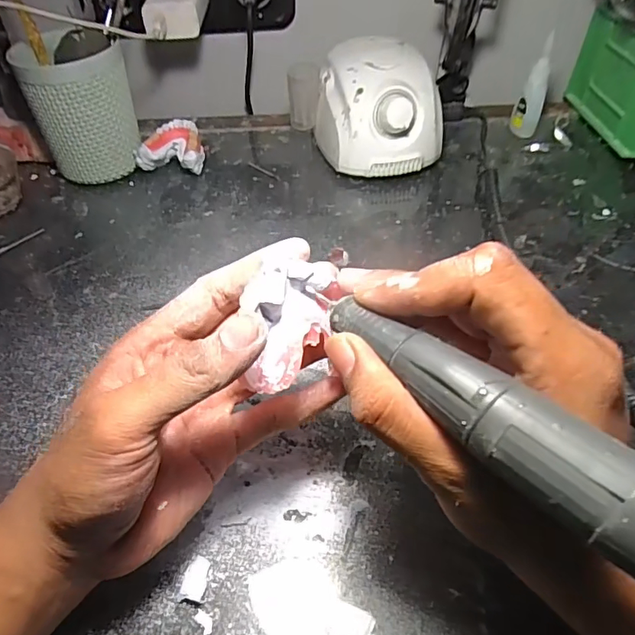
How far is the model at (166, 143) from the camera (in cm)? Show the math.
Endpoints: (135, 154), (205, 154)
Real size: about 7.1 cm
Apparent size = 205 - 135 = 70 px
Focal length: about 490 px
Distance = focal length * real size / apparent size = 490 * 7.1 / 70 = 49.7 cm
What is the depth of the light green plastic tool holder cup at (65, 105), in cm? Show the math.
Endpoints: (112, 44), (112, 182)
Real size: about 13.3 cm
Apparent size = 182 - 44 = 138 px
Distance = focal length * real size / apparent size = 490 * 13.3 / 138 = 47.2 cm
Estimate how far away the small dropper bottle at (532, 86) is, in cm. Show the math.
Endpoints: (553, 31), (518, 137)
Real size: about 10.8 cm
Apparent size = sqrt((553 - 518)^2 + (137 - 31)^2) = 112 px
Distance = focal length * real size / apparent size = 490 * 10.8 / 112 = 47.2 cm
